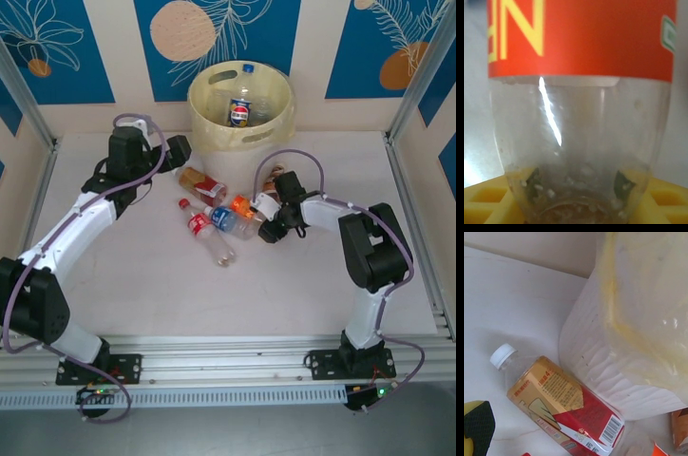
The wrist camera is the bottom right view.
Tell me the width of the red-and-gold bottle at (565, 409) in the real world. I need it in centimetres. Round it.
7 centimetres, roughly.
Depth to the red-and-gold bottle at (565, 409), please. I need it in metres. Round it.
Depth: 0.28 metres.
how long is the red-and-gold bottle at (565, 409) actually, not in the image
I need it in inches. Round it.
7 inches end to end.
